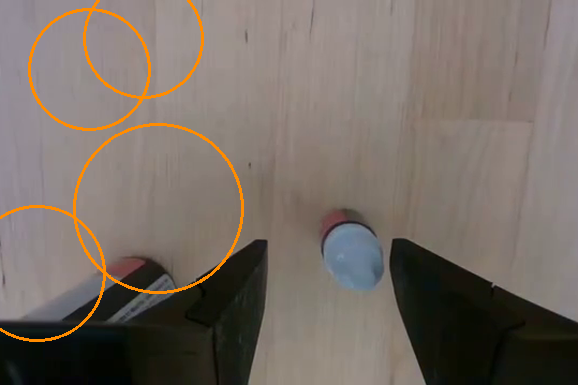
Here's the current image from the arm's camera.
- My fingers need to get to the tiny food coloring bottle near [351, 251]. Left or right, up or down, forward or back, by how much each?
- 6 millimetres right; 11 millimetres up; 17 millimetres back
